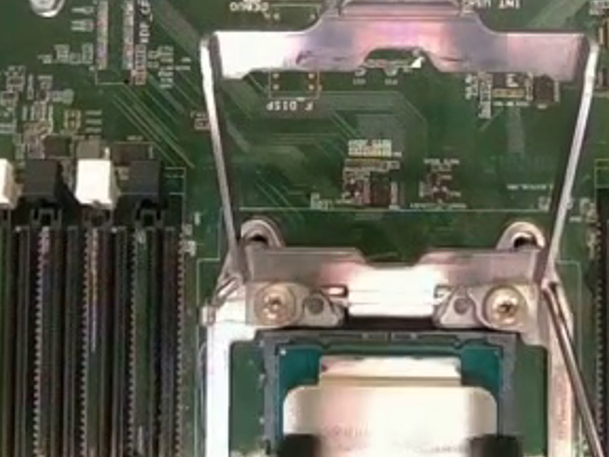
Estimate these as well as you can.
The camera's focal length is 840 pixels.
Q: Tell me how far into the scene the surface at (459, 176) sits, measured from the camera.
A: 7 in.
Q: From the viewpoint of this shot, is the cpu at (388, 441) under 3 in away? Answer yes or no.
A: No.
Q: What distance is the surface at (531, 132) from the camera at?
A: 7 in.
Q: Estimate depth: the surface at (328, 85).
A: 7 in.
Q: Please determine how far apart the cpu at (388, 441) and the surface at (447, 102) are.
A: 3 in.
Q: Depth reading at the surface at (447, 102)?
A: 7 in.
